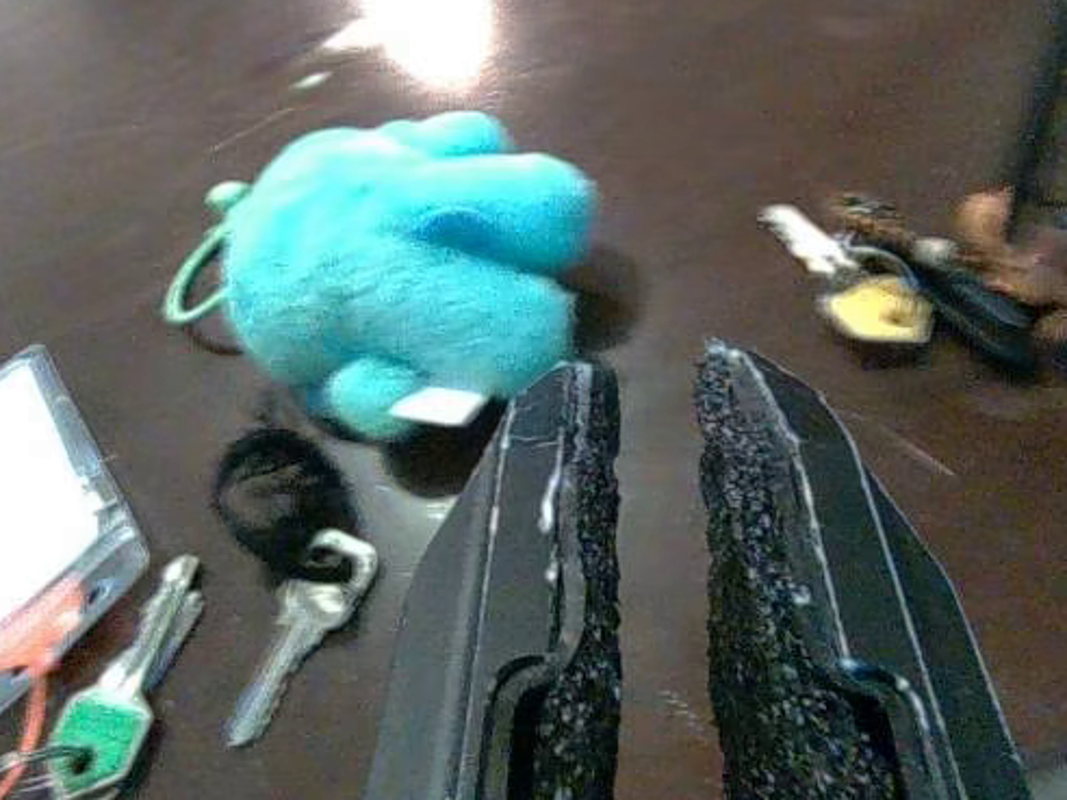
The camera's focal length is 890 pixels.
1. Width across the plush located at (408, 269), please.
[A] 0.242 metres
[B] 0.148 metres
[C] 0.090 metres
[C] 0.090 metres
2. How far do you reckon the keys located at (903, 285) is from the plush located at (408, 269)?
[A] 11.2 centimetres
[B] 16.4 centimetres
[A] 11.2 centimetres
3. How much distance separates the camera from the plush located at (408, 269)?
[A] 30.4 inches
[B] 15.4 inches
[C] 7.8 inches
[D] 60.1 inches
[C] 7.8 inches
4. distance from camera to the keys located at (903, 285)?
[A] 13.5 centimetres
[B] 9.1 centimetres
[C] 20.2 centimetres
[C] 20.2 centimetres
